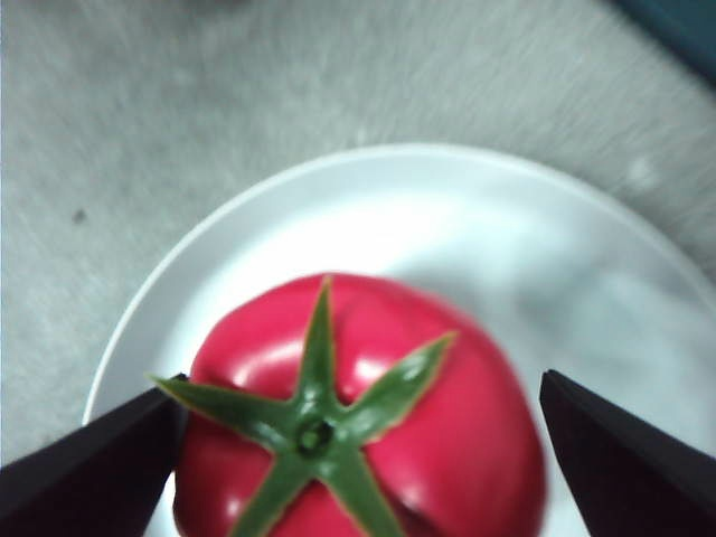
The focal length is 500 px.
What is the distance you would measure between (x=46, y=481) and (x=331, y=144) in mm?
126

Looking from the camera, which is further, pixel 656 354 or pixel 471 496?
pixel 656 354

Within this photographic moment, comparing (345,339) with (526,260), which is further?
(526,260)

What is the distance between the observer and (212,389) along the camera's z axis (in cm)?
9.2

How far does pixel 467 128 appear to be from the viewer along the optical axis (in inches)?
6.52

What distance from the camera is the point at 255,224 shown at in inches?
6.19

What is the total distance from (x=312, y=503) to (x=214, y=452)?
0.021 metres

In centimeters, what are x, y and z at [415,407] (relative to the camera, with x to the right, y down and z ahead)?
(0.8, 2.4, 8.8)

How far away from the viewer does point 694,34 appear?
6.04 inches

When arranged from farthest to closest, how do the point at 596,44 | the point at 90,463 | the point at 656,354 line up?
the point at 596,44
the point at 656,354
the point at 90,463

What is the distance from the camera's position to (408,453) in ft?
0.280

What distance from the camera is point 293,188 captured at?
0.505 feet

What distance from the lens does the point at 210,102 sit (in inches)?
7.15

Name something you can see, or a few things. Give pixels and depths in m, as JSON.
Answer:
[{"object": "plate", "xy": [448, 214], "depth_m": 0.155}, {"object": "tomato", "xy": [358, 425], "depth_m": 0.087}]

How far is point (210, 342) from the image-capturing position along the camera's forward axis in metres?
0.104

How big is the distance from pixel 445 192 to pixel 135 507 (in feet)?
0.368

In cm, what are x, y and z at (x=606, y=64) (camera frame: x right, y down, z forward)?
(7.7, -6.5, 16.3)

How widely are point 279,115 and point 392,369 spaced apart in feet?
0.388
